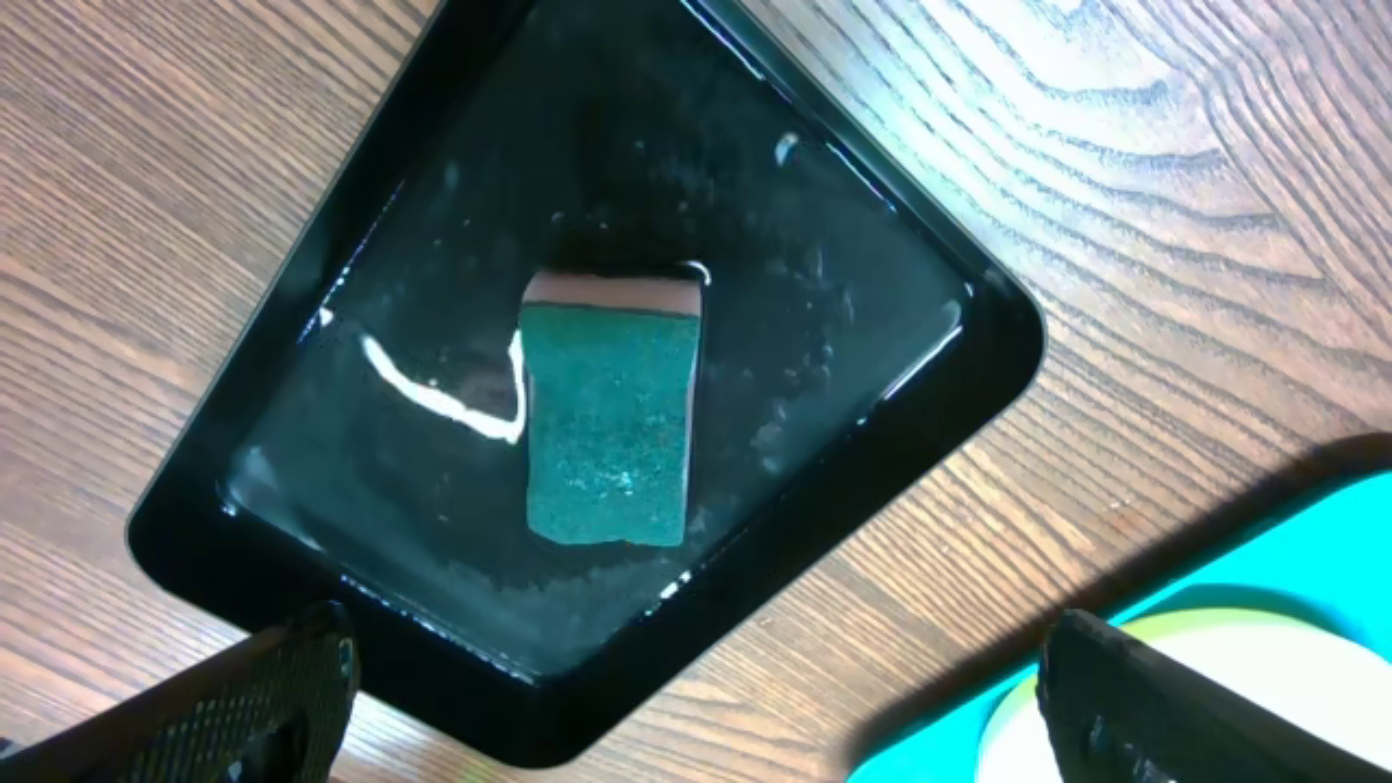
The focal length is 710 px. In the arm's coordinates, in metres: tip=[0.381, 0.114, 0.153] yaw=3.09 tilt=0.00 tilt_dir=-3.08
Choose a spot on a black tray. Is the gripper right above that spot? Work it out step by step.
Black tray: at (605, 133)
Spot straight below the gripper: (695, 312)
Error right in the image ~ -0.028 m
Error up in the image ~ 0.049 m
Image right, in the arm's axes = (cos(yaw), sin(yaw)) = (cos(3.09), sin(3.09)) = (-0.999, 0.052)
Image up, in the arm's axes = (-sin(yaw), cos(yaw)) = (-0.052, -0.999)
Move = error right * image right + error up * image up = -0.028 * (-0.999, 0.052) + 0.049 * (-0.052, -0.999) = (0.025, -0.050) m
New position = tip + move = (0.381, 0.114) + (0.025, -0.050) = (0.406, 0.064) m
Length of the move = sqrt(0.025**2 + (-0.050)**2) = 0.056 m
Lined up (within 0.02 m)? 0.056 >= 0.02, so no
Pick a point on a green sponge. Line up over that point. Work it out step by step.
Green sponge: at (612, 327)
Spot straight below the gripper: (695, 312)
Error right in the image ~ -0.025 m
Error up in the image ~ -0.003 m
Image right, in the arm's axes = (cos(yaw), sin(yaw)) = (cos(3.09), sin(3.09)) = (-0.999, 0.052)
Image up, in the arm's axes = (-sin(yaw), cos(yaw)) = (-0.052, -0.999)
Move = error right * image right + error up * image up = -0.025 * (-0.999, 0.052) + (-0.003) * (-0.052, -0.999) = (0.025, 0.002) m
New position = tip + move = (0.381, 0.114) + (0.025, 0.002) = (0.406, 0.116) m
Length of the move = sqrt(0.025**2 + 0.002**2) = 0.025 m
Lined up before moving (within 0.02 m)? 0.025 >= 0.02, so no
